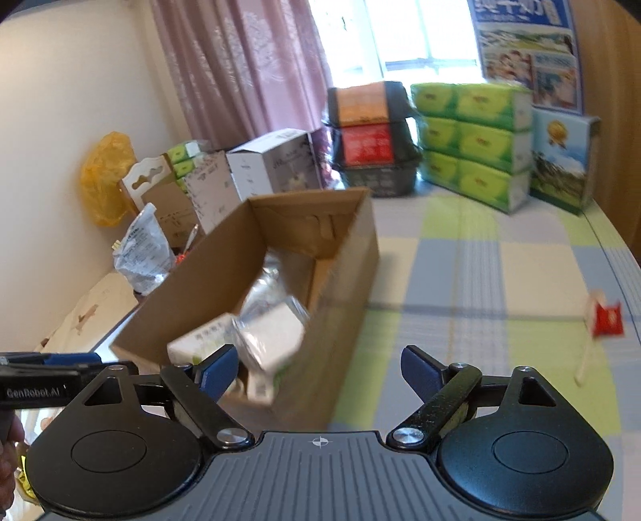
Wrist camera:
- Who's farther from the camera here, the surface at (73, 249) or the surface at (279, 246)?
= surface at (73, 249)
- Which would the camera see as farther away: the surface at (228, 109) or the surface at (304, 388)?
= surface at (228, 109)
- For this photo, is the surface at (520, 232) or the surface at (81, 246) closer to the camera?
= surface at (520, 232)
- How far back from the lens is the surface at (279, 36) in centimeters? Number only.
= 120.6
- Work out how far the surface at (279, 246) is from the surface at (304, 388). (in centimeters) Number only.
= 33.7
